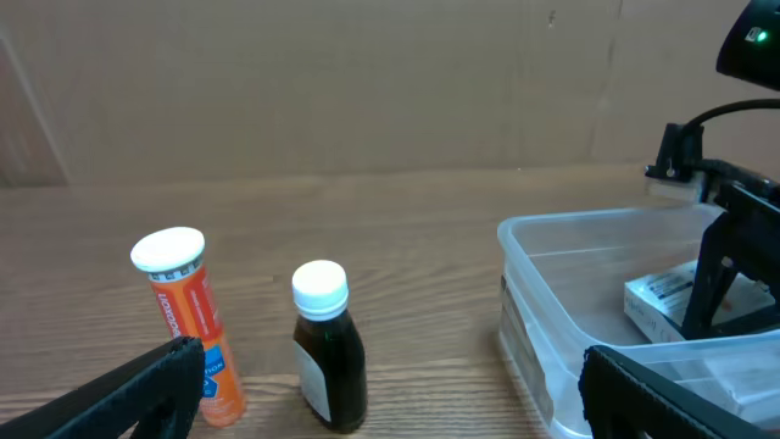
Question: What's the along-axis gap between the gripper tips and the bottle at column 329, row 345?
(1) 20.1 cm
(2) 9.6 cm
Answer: (2)

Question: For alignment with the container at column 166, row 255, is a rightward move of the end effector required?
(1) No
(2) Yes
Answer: (1)

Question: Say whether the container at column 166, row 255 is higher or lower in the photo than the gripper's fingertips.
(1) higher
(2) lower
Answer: (1)

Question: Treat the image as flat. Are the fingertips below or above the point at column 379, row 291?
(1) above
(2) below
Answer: (2)

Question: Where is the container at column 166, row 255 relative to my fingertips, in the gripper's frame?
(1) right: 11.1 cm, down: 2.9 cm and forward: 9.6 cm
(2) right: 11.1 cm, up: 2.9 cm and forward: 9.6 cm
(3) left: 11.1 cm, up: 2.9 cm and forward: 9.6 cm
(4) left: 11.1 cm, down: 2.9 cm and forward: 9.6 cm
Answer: (4)

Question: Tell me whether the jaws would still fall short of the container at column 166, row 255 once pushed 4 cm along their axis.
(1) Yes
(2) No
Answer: (1)

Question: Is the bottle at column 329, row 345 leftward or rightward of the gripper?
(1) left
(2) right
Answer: (1)

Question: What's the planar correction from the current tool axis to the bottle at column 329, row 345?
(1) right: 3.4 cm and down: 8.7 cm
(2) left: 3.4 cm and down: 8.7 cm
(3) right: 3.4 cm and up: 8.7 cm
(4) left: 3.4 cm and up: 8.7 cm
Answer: (2)

